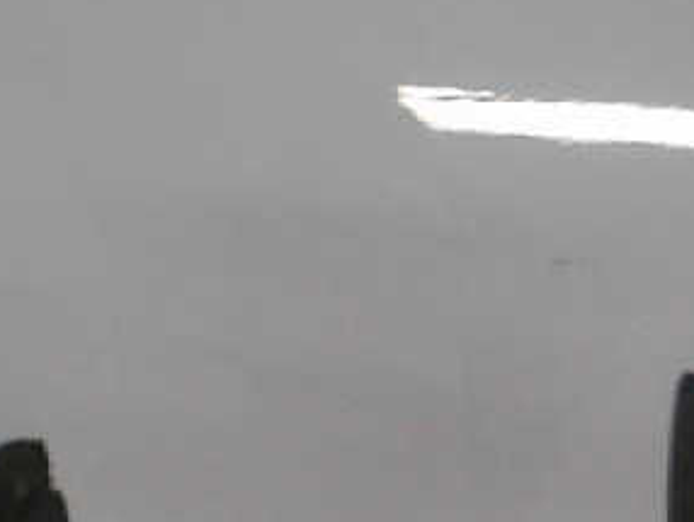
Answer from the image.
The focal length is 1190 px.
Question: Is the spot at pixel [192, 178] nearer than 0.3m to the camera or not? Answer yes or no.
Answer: No

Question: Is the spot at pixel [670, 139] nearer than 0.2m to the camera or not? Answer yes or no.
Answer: No

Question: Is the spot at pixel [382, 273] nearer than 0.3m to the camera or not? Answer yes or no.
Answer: No

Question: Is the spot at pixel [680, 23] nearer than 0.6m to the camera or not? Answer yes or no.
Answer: Yes

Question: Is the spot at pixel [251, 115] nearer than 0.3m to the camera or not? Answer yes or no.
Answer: No

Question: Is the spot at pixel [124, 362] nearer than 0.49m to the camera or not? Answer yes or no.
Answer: Yes

